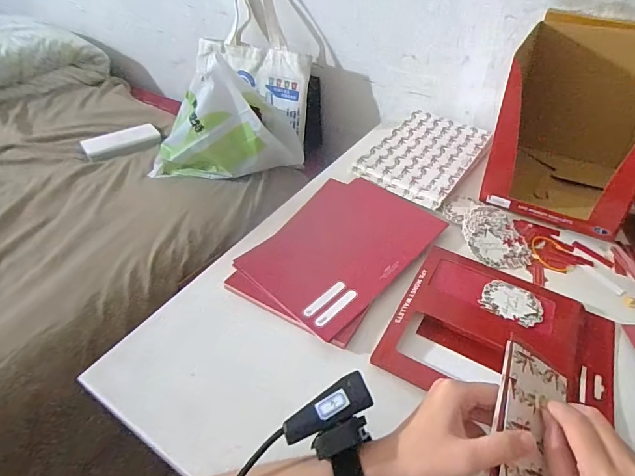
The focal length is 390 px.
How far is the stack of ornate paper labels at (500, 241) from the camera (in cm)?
57.7
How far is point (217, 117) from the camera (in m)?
0.76
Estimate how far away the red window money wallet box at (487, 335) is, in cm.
44.5
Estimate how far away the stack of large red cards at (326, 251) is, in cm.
54.1
